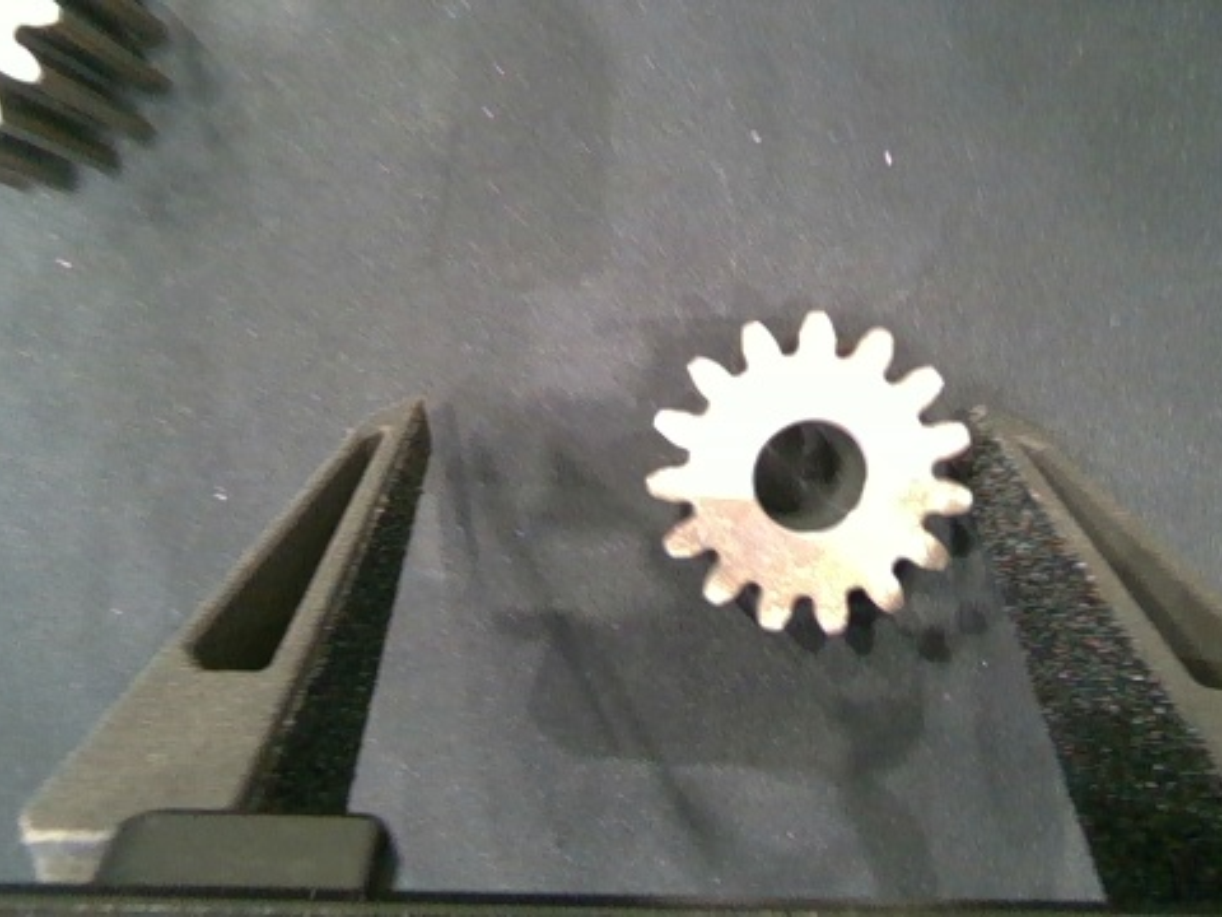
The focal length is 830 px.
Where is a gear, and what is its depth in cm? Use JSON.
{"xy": [795, 548], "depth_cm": 10.9}
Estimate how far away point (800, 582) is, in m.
0.109
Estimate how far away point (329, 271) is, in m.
0.135
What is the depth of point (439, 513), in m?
0.137
